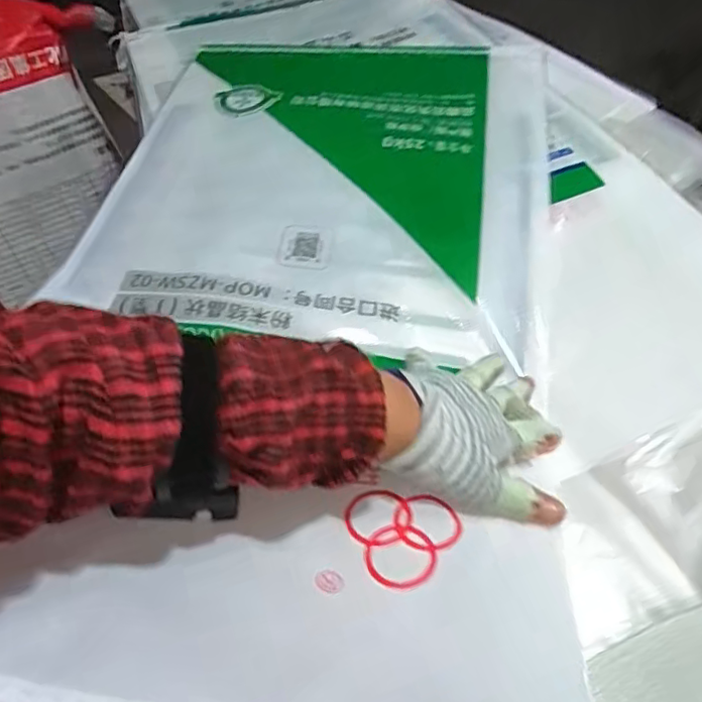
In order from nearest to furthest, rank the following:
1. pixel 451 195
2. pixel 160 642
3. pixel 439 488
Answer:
pixel 160 642 → pixel 439 488 → pixel 451 195

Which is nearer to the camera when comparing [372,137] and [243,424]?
[243,424]

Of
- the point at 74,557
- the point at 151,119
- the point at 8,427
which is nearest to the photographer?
the point at 8,427

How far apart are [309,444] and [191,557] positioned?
3.78 inches

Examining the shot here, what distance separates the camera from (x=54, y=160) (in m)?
1.043

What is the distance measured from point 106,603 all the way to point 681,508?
346 millimetres

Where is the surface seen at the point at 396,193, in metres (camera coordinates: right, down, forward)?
(0.045, -0.155, 0.589)

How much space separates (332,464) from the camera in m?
0.314

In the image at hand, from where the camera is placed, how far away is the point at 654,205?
541 mm

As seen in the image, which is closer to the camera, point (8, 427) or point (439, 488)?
point (8, 427)

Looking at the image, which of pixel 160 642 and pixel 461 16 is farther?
pixel 461 16

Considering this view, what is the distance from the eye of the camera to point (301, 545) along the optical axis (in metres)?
0.342

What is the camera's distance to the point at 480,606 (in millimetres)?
316

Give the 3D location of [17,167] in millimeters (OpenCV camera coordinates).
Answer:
(-573, -315, 1026)

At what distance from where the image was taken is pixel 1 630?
264mm

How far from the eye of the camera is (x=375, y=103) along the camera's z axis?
66.0 centimetres

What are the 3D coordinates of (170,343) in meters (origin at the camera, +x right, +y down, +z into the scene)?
(-0.081, -0.003, 0.268)

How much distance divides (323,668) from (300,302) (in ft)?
0.975

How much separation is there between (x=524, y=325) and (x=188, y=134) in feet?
1.310

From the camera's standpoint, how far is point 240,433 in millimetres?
278

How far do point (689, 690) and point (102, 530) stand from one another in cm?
33.6

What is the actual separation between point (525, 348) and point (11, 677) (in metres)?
0.396

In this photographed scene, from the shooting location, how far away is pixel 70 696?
0.807 ft
